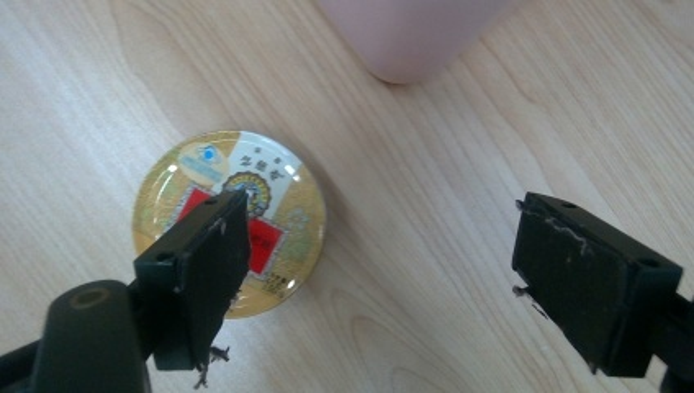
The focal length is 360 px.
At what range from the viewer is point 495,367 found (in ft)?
0.537

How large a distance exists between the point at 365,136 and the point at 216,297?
0.103m

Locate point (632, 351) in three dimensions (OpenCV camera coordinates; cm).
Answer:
(5.3, 2.9, 6.6)

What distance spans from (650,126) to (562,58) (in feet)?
0.190

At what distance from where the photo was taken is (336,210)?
0.520 feet

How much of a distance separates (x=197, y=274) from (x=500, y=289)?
142 millimetres

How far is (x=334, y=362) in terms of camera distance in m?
0.155

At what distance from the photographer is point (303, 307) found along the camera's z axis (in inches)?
6.11

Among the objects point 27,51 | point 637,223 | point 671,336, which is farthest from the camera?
point 637,223

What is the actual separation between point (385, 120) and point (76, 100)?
132 millimetres

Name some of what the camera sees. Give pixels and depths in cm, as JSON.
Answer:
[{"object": "round tin", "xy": [287, 221], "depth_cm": 13.3}]

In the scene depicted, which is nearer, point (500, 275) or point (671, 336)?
point (671, 336)

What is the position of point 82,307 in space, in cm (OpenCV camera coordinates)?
(-4.5, 1.9, 6.0)

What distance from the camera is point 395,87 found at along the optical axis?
164mm

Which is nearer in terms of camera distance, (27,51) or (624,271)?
(624,271)

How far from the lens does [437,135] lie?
16.5 centimetres

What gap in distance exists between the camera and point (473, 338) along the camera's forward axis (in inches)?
6.42

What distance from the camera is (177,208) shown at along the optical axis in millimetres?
130
